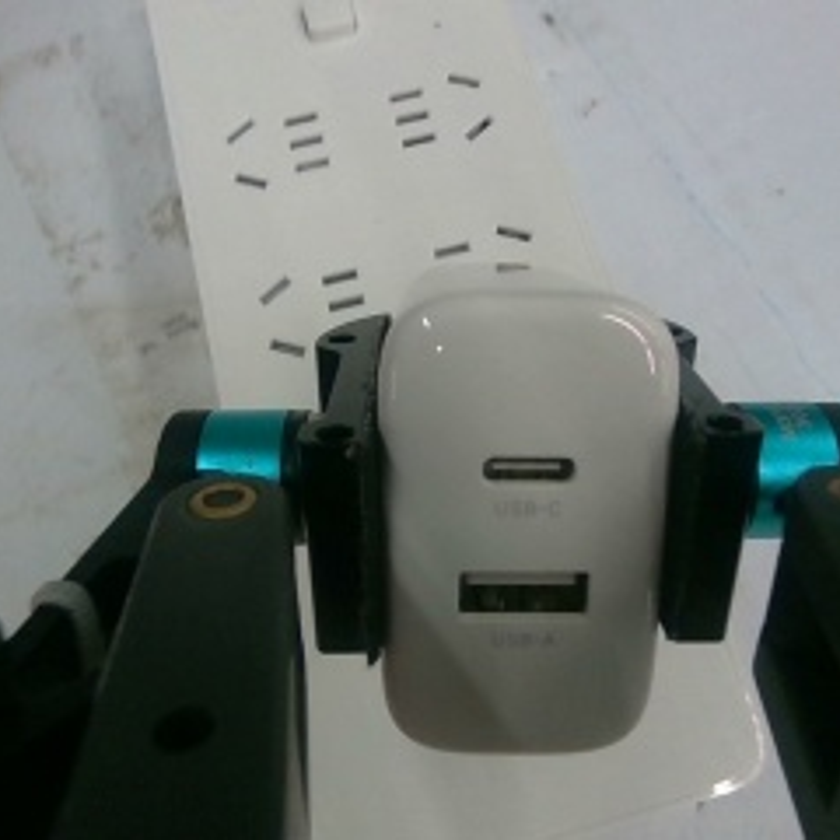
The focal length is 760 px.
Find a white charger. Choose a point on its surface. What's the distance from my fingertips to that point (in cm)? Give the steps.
Where the fingertips would meet: at (496, 477), depth ≈ 11.2 cm
White charger: at (526, 407), depth ≈ 8.8 cm
Forward = object depth - fingertip depth = 8.8 - 11.2 = -2.4 cm
Right of the fingertips ≈ 0.2 cm
Down from the fingertips ≈ -1.0 cm
Total distance = sqrt(forward^2 + right^2 + down^2) = sqrt((-2.4)^2 + 0.2^2 + (-1.0)^2) = 2.6 cm
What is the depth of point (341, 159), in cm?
16.9
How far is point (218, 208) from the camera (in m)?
0.17
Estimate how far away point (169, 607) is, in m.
0.06
